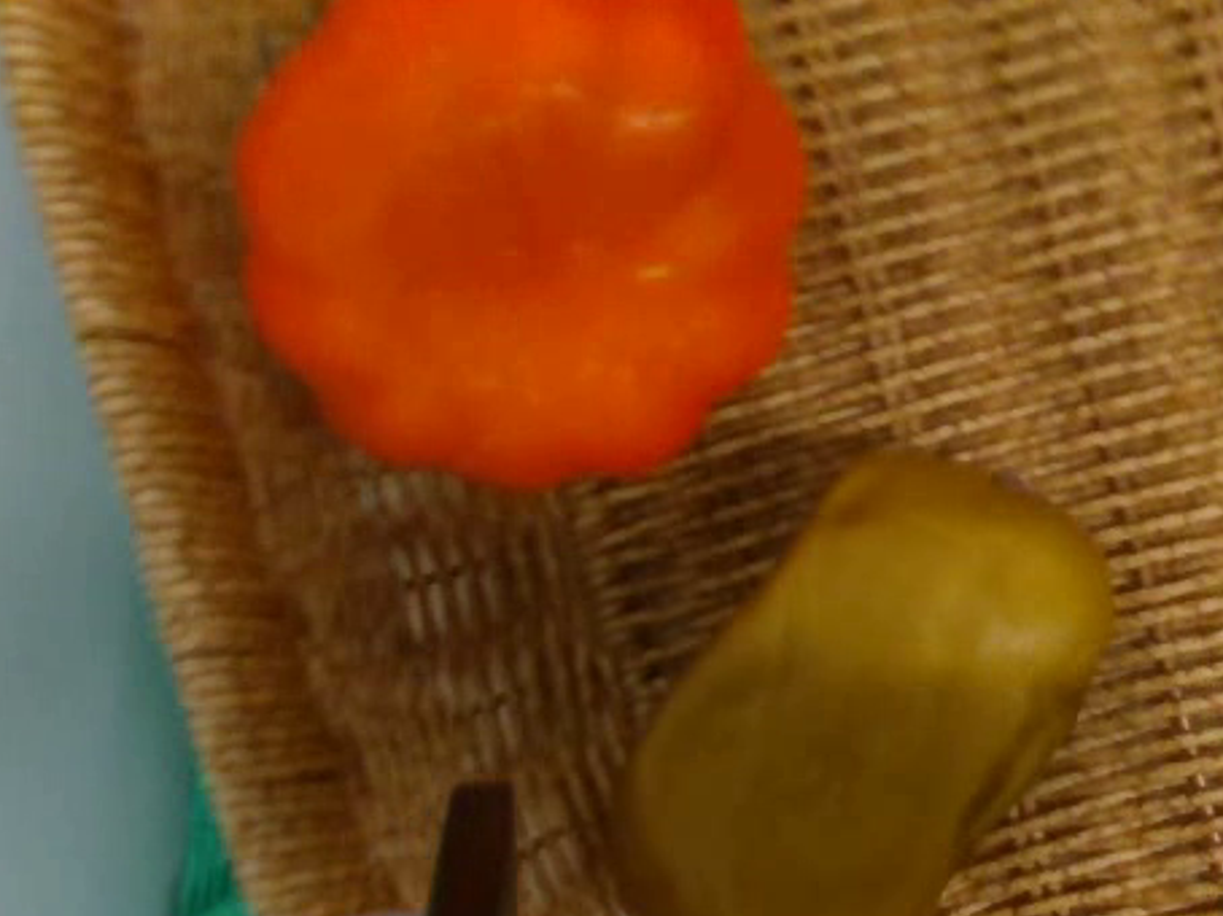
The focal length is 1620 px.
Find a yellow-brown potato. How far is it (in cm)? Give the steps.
Location: (860, 731)
Edge pixels: (716, 640), (985, 828)
Size in the image = sqrt((985 - 716)**2 + (828 - 640)**2) = 328 px
True size ~ 4.7 cm
Distance = focal length * true size / size in the image = 1620 * 4.7 / 328 = 23.2 cm
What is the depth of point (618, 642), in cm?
28.8
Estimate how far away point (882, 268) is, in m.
0.271
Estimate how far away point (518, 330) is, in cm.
22.9
